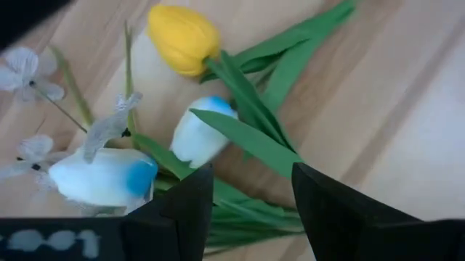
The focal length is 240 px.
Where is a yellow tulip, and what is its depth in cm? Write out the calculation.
Pixel: (183, 33)
Edges: (161, 56), (202, 15)
Span in the image = sqrt((202 - 161)**2 + (56 - 15)**2) = 58 px
Real span ~ 3.3 cm
Depth = focal length * real span / span in the image = 240 * 3.3 / 58 = 13.7 cm
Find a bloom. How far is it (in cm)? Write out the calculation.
Pixel: (199, 141)
Edges: (183, 116), (224, 146)
Span in the image = sqrt((224 - 183)**2 + (146 - 116)**2) = 51 px
Real span ~ 2.9 cm
Depth = focal length * real span / span in the image = 240 * 2.9 / 51 = 13.6 cm
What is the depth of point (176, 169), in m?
0.134
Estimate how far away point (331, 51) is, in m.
0.165
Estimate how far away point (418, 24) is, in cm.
16.7
